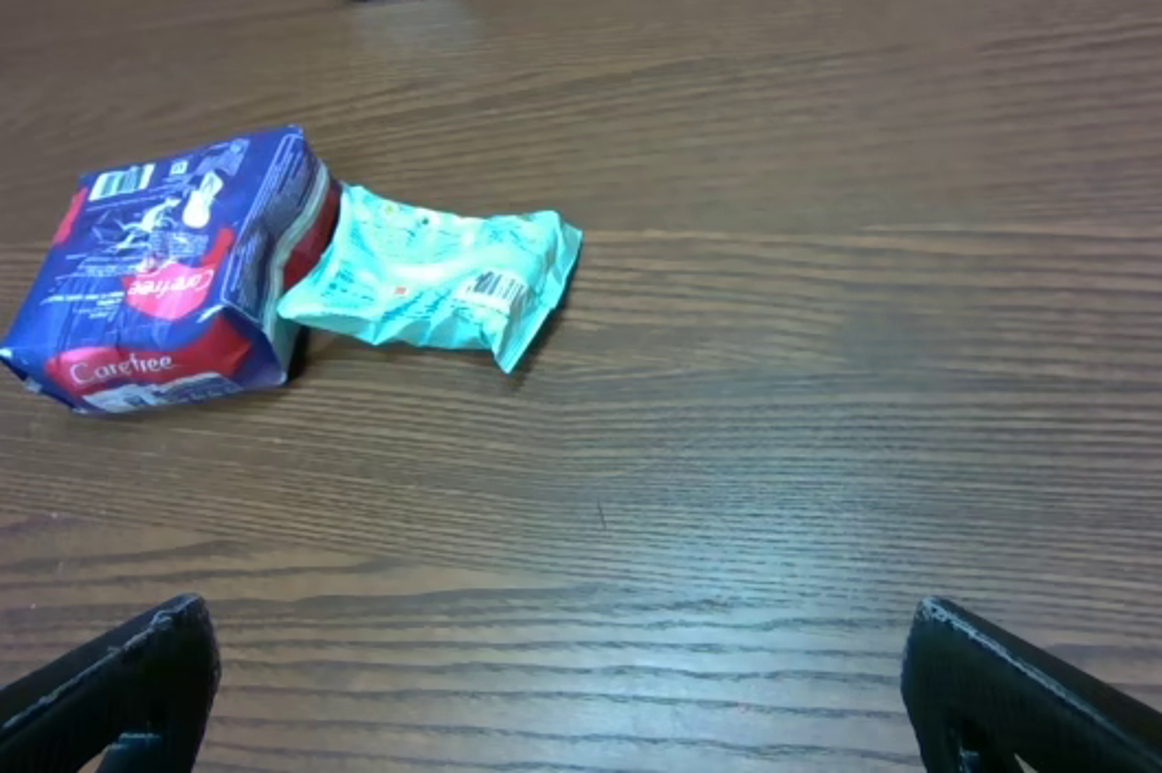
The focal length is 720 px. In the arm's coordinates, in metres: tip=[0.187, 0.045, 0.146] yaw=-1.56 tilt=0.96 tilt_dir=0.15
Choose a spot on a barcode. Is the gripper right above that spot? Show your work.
Barcode: pixel (497, 288)
Spot straight below the gripper: (653, 720)
Gap right in the image ~ -0.054 m
Gap up in the image ~ 0.162 m
Image right, in the arm's axes = (cos(yaw), sin(yaw)) = (cos(-1.56), sin(-1.56)) = (0.011, -1.000)
Image up, in the arm's axes = (-sin(yaw), cos(yaw)) = (1.000, 0.011)
Move = gap right * image right + gap up * image up = -0.054 * (0.011, -1.000) + 0.162 * (1.000, 0.011) = (0.161, 0.056) m
Target = tip + move = (0.187, 0.045) + (0.161, 0.056) = (0.348, 0.101) m
Distance to move = sqrt(0.161**2 + 0.056**2) = 0.170 m
Lined up (within 0.02 m)? 0.170 >= 0.02, so no
